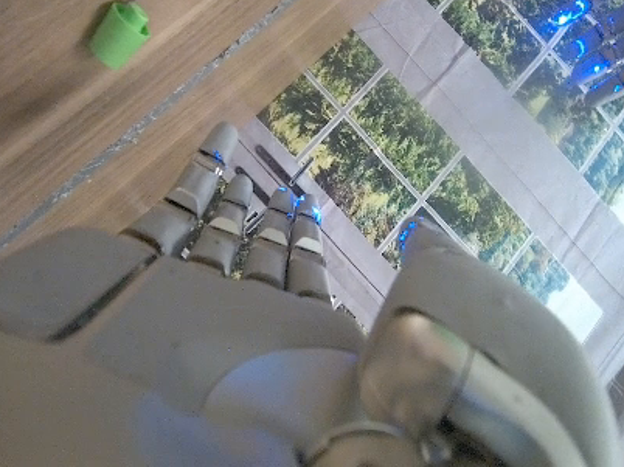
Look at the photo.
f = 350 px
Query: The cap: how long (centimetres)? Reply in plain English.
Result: The real-world length of the cap comes to approximately 3.0 cm.
